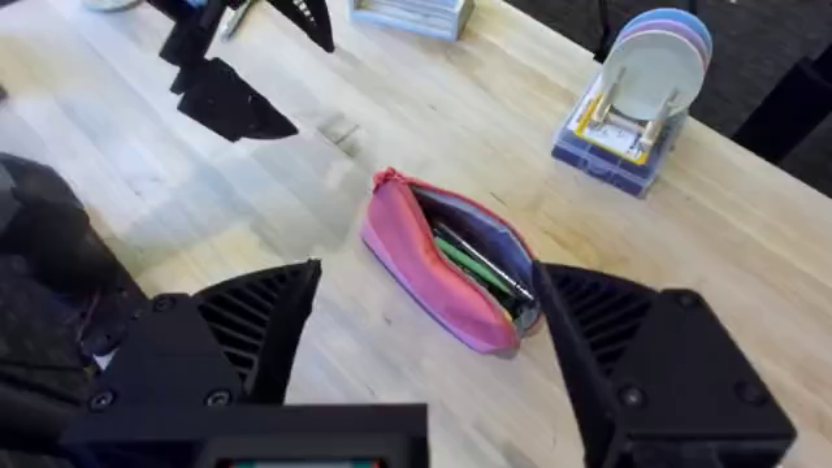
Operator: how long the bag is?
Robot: Approximately 22.2 centimetres.
